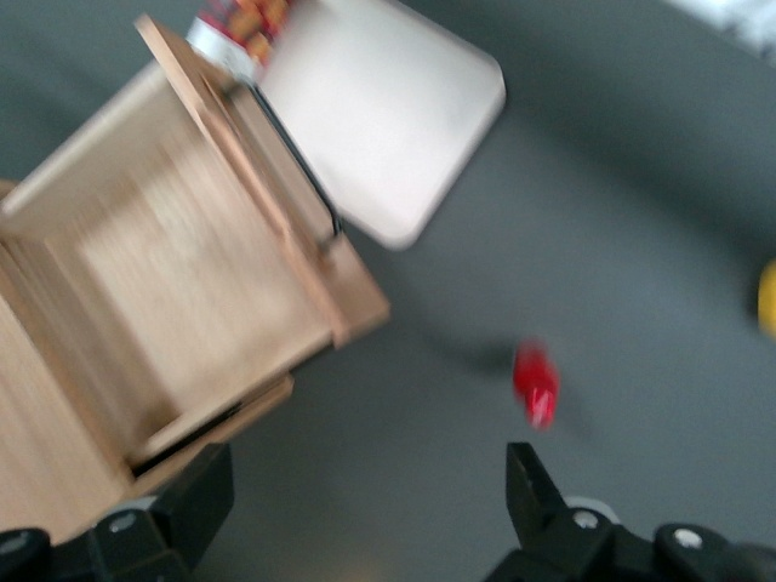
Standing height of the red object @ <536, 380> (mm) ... 145
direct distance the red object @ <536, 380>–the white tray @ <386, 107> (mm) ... 407
